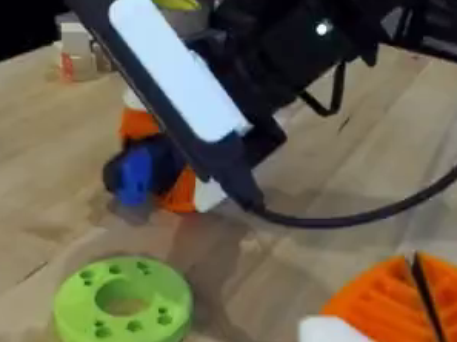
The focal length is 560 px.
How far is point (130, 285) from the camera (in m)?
0.388
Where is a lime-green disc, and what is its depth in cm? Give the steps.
Location: (122, 310)
Opposite edges: (54, 311), (191, 311)
Apparent span = 191 - 54 = 137 px
Actual span ≈ 8.6 cm
Distance = focal length · actual span / apparent span = 560 · 8.6 / 137 = 35.2 cm
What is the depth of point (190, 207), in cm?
47.9
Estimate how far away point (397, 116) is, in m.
0.707
